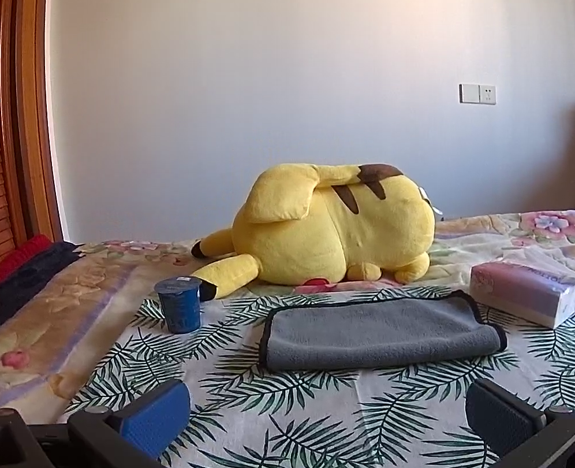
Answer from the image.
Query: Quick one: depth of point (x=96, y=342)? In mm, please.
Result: Maybe 590 millimeters.
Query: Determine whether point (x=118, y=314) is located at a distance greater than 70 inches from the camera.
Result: No
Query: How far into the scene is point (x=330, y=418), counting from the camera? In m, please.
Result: Roughly 0.383 meters from the viewpoint.
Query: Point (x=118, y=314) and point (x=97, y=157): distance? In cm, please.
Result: The distance is about 138.9 centimeters.
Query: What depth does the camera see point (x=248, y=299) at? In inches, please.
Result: That's 27.5 inches.
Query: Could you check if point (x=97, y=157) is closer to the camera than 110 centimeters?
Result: No
